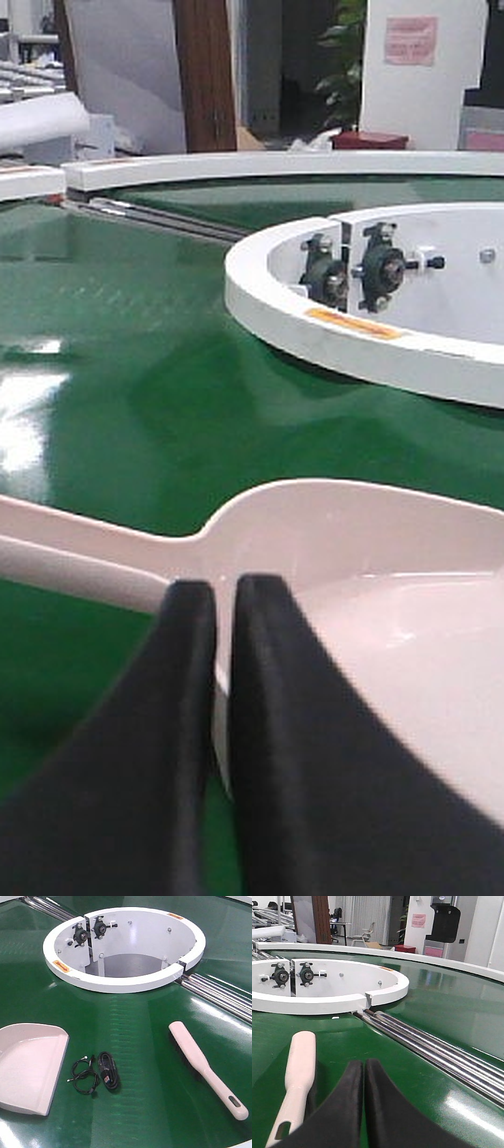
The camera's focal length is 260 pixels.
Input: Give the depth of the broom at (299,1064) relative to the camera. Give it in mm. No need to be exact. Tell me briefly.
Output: That's 346 mm.
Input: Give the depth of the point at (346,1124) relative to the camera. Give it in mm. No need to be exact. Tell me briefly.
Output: That's 68 mm.
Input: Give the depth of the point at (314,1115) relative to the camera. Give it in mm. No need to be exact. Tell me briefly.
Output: That's 73 mm.
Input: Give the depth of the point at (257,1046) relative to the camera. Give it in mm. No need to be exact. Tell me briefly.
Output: That's 479 mm.
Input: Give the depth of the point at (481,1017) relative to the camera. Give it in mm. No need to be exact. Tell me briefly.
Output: That's 755 mm.
